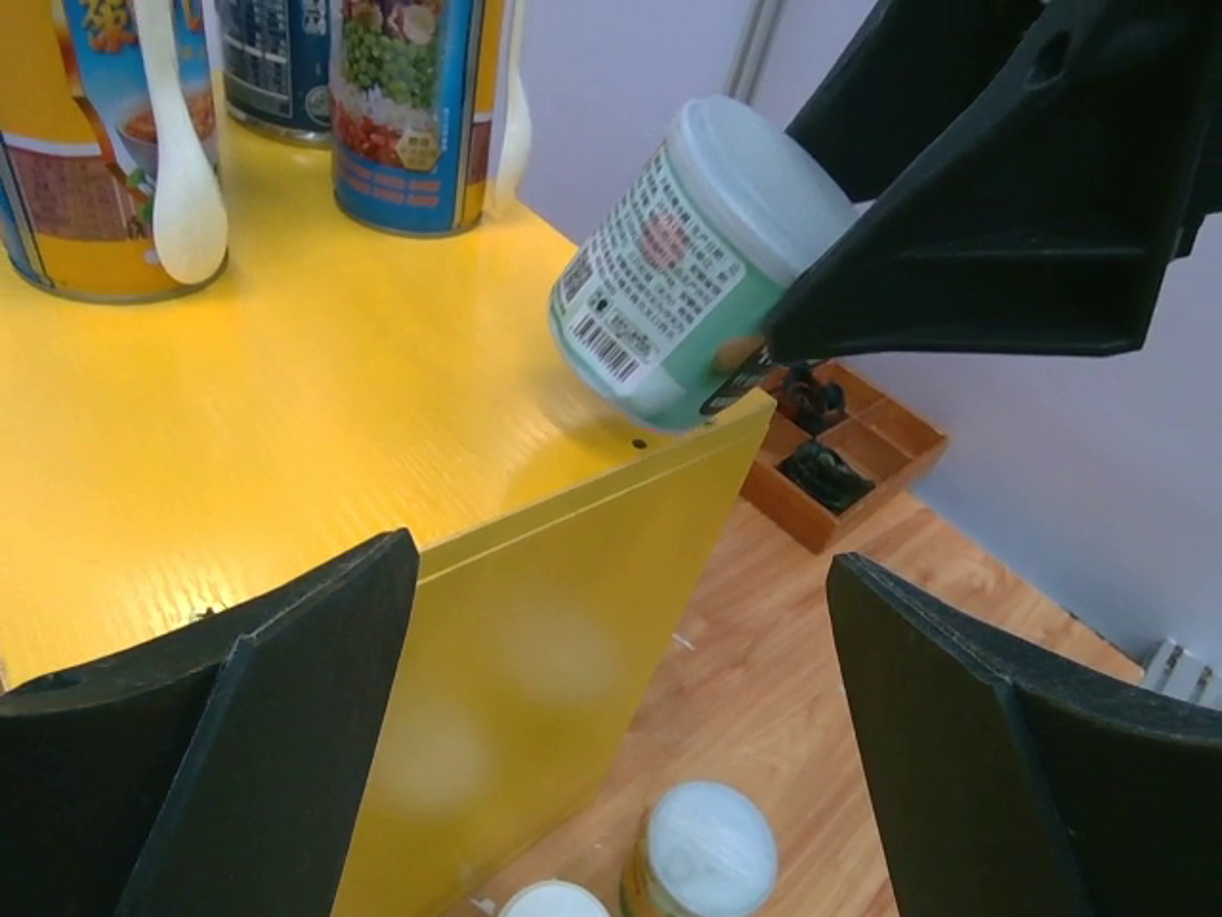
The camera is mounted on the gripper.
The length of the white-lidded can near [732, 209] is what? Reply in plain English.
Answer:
Around 3.5 inches, longest side.
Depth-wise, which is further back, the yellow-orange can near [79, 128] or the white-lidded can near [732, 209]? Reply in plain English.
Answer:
the yellow-orange can
